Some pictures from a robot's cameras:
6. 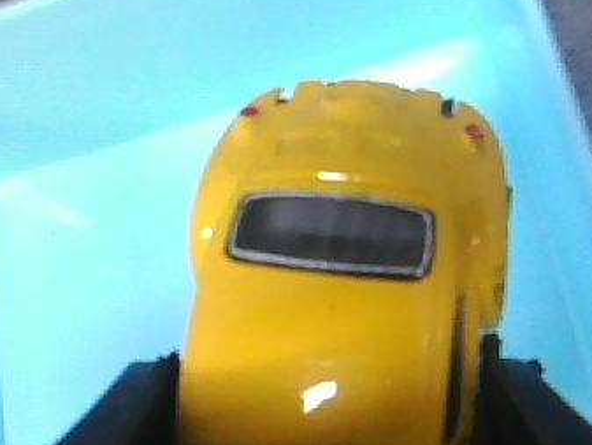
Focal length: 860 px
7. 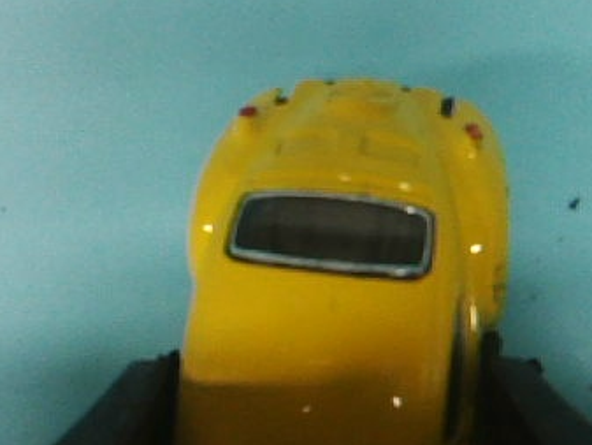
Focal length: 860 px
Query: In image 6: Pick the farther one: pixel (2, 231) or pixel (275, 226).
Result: Pixel (2, 231), I'd say.
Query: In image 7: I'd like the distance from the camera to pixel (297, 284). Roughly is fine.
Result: Approximately 0.11 m.
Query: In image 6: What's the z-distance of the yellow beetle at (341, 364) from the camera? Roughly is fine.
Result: Its depth is about 0.10 m.
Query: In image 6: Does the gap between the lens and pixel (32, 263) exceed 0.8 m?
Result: no
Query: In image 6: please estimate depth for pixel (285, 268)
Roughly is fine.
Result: Close to 0.11 m.
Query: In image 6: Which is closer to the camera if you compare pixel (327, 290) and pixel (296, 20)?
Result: pixel (327, 290)
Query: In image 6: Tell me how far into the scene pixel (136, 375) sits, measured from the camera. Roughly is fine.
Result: It's roughly 0.11 m from the lens.
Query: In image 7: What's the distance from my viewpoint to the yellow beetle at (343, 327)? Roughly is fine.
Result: Roughly 0.11 m.
